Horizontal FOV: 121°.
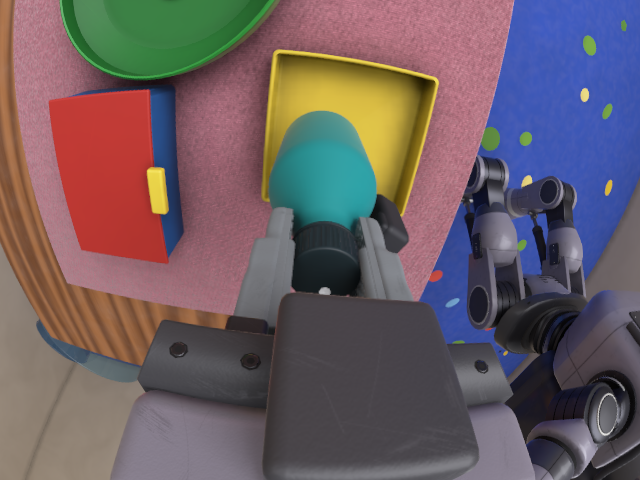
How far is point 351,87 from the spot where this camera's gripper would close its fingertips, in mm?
200

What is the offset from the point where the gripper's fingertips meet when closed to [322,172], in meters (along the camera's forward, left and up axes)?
(-0.002, 0.000, 0.033)

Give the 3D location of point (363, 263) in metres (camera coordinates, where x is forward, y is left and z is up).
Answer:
(0.121, -0.018, -0.010)

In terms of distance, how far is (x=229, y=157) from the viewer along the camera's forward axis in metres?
0.324

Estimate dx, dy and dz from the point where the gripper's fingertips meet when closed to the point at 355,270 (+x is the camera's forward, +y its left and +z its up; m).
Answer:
(-0.033, -0.014, -0.015)

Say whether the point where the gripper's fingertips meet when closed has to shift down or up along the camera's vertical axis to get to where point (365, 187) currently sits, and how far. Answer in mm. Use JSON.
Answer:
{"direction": "up", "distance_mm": 27}

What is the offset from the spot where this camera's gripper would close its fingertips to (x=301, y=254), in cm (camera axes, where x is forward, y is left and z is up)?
(-3.8, 0.9, -0.8)

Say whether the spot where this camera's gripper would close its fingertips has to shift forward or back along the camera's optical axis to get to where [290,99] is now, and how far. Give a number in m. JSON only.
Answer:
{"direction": "forward", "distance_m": 0.131}

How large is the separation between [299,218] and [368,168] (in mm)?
56

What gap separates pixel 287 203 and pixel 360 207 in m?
0.039

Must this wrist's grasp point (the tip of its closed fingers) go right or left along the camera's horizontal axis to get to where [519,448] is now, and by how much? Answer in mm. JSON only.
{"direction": "right", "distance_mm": 46}

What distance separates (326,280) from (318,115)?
0.490 feet

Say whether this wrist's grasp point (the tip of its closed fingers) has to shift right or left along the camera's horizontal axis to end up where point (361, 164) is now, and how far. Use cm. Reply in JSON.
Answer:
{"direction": "right", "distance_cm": 2.3}

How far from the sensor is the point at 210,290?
440 millimetres

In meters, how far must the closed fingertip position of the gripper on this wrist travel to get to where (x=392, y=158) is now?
0.206

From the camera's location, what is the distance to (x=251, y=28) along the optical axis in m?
0.212

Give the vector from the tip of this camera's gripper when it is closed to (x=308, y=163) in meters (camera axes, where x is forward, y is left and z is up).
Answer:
(0.002, 0.007, 0.039)

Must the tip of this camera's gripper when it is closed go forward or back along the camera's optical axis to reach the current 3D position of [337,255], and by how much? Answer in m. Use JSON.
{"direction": "back", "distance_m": 0.038}

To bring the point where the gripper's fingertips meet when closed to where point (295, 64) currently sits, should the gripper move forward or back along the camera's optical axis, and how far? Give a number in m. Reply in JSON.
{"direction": "forward", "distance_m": 0.110}

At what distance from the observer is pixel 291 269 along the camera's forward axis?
0.370 feet
